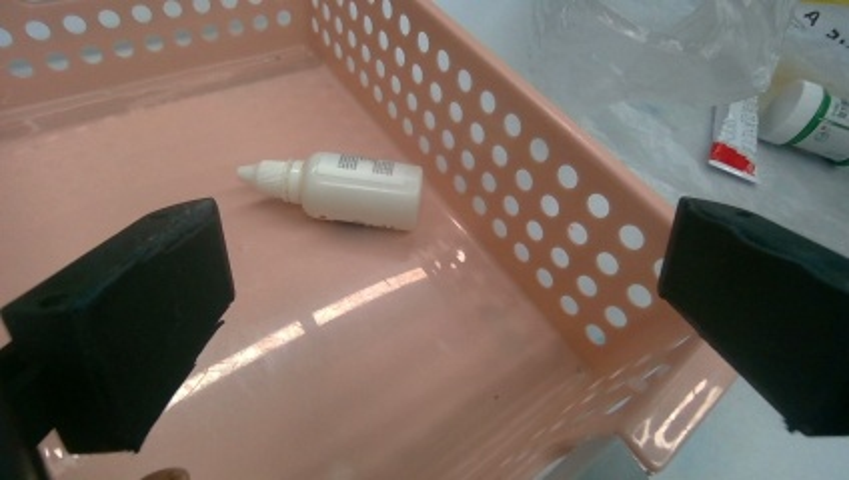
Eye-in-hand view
width (the small white dropper bottle)	1.2 inches
spatial distance the small white dropper bottle near (351, 189) to the green-and-white capped jar near (811, 121)	11.5 inches
the red-and-white tube est. width	1.2 inches
Euclidean the red-and-white tube near (733, 141)–the pink perforated basket near (521, 151)	7.9 inches
